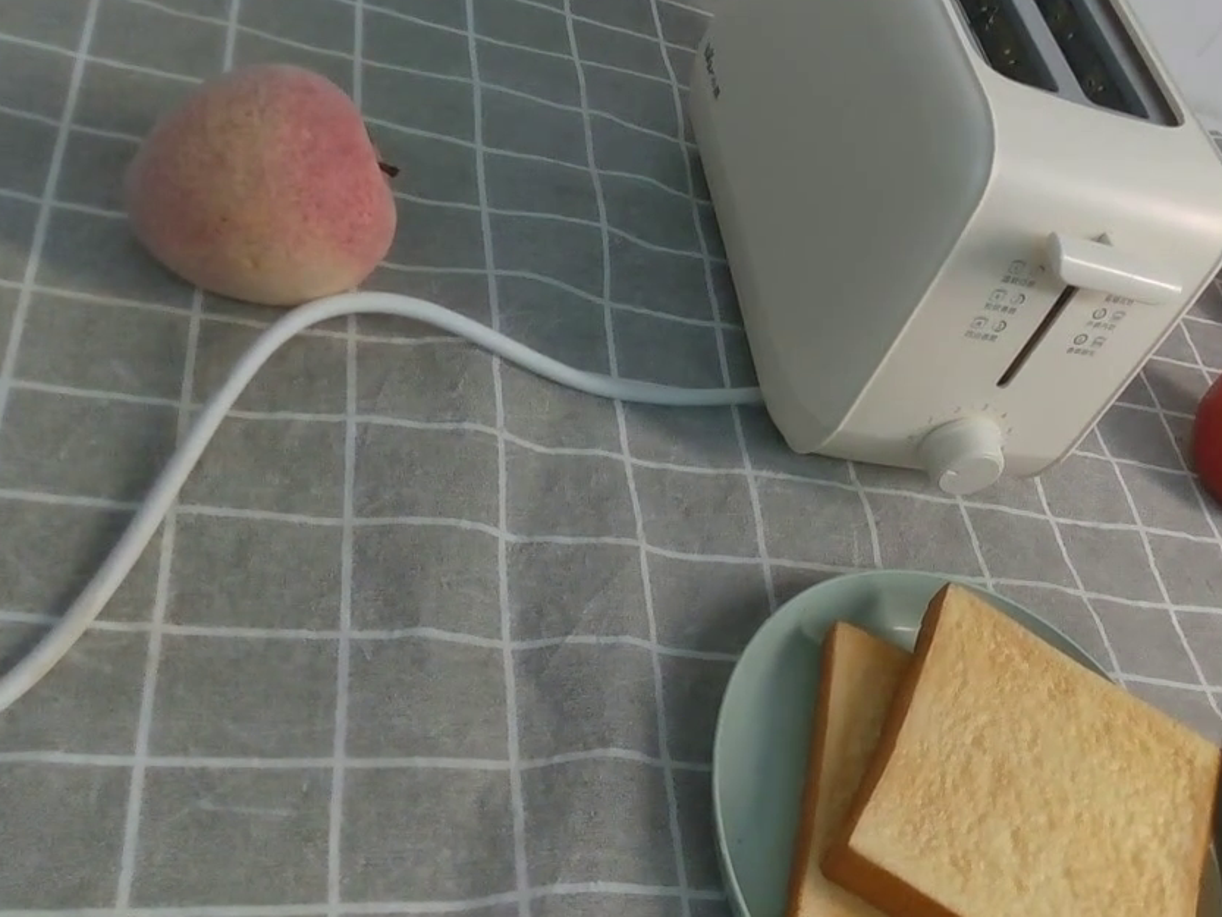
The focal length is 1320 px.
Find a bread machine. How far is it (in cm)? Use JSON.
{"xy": [968, 178], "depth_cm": 40.3}
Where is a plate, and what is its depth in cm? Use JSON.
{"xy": [877, 599], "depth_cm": 47.0}
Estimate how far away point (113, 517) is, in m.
0.369
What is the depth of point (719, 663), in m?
0.438
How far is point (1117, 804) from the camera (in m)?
0.412
